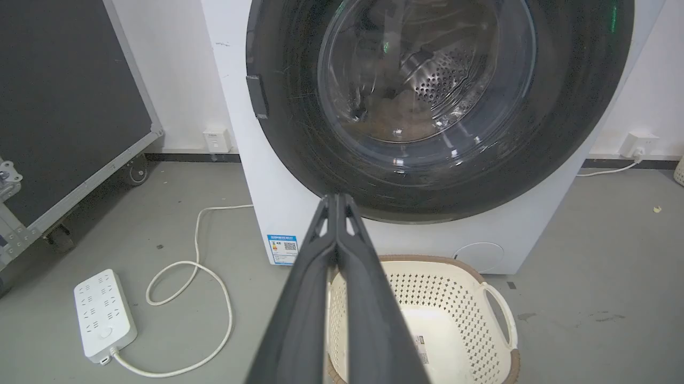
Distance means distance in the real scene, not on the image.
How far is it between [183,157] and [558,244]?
1459mm

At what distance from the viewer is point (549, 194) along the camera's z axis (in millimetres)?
482

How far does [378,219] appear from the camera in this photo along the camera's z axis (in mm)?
498

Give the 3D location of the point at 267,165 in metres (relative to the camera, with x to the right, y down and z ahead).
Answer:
(-0.137, -0.040, 0.491)

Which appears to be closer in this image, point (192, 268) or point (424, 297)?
point (424, 297)

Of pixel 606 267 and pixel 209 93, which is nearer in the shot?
pixel 606 267

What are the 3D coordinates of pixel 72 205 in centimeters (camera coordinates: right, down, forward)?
(-79.6, 5.4, 73.7)

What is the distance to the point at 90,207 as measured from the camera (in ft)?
3.156

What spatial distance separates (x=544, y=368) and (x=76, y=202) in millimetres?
1263

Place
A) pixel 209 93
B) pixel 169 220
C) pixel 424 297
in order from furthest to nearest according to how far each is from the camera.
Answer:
pixel 209 93
pixel 169 220
pixel 424 297

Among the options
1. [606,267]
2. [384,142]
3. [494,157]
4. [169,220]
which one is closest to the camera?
[494,157]

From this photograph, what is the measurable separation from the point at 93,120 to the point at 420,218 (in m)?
1.026

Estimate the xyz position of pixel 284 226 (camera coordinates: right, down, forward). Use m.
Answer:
(-0.128, 0.090, 0.587)

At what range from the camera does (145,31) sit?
876mm

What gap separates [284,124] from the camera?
16.23 inches

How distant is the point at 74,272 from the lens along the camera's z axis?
72.0 cm

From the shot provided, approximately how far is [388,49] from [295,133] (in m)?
0.195

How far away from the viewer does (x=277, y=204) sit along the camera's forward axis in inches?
21.54

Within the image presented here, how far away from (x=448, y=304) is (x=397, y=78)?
0.480 m

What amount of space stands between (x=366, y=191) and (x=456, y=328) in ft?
1.188

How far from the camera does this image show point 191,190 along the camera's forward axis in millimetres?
1020

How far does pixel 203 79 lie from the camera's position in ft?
3.163

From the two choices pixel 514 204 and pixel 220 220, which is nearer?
pixel 514 204
